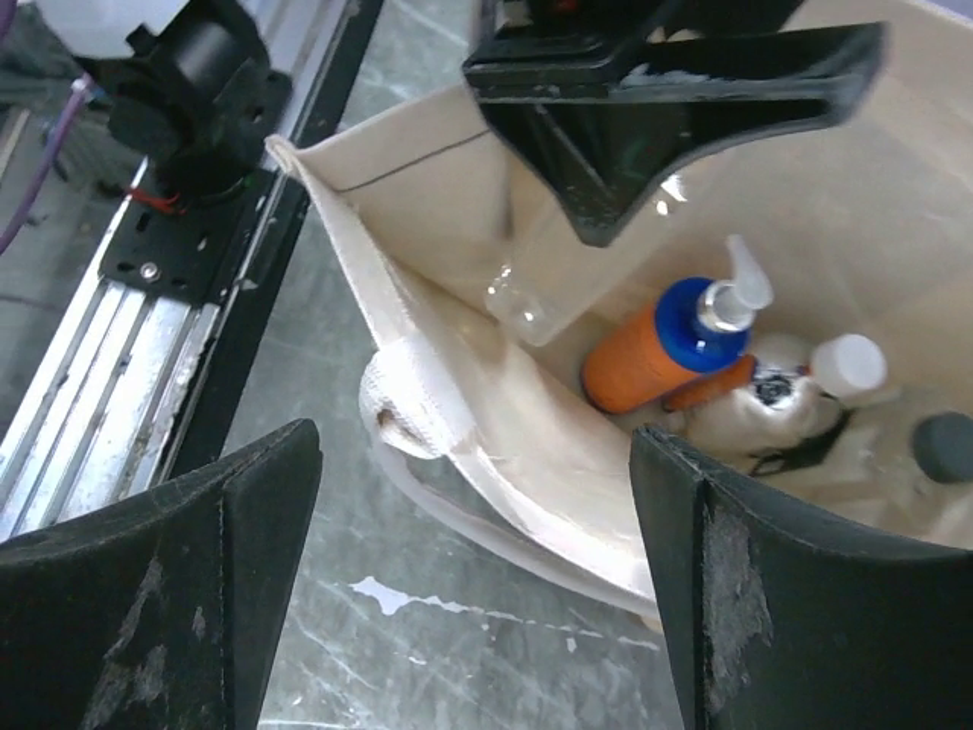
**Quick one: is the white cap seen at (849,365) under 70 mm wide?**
Yes.

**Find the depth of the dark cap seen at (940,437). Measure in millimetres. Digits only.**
295

